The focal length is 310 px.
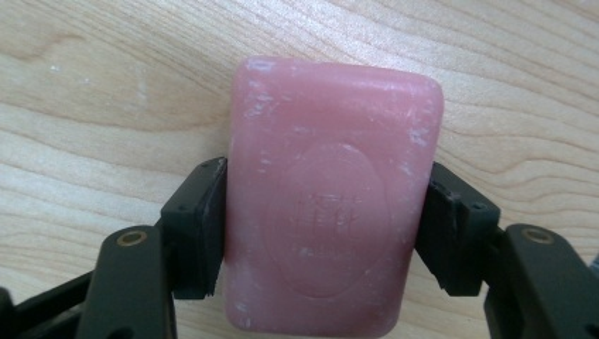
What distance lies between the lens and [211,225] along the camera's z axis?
0.232ft

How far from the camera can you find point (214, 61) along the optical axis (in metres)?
0.092

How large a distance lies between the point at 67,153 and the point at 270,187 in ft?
0.241

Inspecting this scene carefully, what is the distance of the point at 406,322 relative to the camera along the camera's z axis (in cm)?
11.9

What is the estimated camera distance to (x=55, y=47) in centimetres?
9.0

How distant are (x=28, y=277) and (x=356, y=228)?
0.117 m

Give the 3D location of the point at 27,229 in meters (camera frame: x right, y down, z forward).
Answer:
(-0.092, 0.020, 0.103)

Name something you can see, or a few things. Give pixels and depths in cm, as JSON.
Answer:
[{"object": "pink soap bar", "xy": [332, 197], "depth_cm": 7.1}]

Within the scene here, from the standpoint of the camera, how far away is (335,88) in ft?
0.216

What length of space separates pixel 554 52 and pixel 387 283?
0.090 metres

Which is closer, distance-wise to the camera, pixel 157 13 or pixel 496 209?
pixel 496 209

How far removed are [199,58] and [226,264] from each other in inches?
2.38

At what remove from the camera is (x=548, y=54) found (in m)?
0.096

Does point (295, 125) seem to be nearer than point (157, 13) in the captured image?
Yes

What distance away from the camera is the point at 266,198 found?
71 millimetres

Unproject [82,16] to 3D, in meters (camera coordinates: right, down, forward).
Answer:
(-0.062, -0.045, 0.088)

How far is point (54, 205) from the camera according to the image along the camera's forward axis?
0.102 m
